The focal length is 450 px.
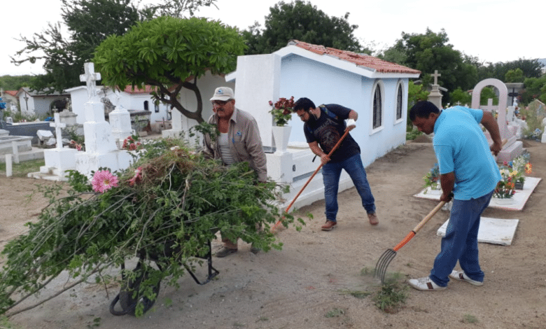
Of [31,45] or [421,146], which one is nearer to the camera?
[421,146]

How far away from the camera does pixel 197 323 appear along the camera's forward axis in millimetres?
3426

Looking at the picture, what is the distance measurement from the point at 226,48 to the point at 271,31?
63.7 feet

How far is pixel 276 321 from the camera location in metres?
3.44

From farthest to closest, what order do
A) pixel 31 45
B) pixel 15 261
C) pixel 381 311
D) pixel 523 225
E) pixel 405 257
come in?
pixel 31 45
pixel 523 225
pixel 405 257
pixel 381 311
pixel 15 261

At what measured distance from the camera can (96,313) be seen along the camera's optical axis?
11.7ft

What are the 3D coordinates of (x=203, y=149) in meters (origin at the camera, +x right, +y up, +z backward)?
(-0.72, 0.16, -4.64)

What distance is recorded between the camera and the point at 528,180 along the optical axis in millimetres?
8195

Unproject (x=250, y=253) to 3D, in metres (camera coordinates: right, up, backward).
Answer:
(-0.24, -0.95, -4.81)

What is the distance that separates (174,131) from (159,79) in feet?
6.34

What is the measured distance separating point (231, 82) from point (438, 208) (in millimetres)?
10514

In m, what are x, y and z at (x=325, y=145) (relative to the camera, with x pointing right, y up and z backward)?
(0.65, 0.23, -5.49)

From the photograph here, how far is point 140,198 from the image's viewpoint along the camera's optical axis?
10.6 ft

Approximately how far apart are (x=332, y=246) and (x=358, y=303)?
151cm

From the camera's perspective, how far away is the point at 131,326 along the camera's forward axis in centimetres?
336

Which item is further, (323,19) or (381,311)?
(323,19)

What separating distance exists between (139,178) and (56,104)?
32.5 metres

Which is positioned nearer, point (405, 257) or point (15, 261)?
point (15, 261)

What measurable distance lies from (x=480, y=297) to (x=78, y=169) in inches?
342

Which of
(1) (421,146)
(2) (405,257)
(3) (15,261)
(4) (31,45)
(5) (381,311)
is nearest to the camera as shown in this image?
(3) (15,261)

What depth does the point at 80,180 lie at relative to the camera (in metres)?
3.44

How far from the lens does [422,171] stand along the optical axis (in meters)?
10.0

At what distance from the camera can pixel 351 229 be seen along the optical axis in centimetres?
582
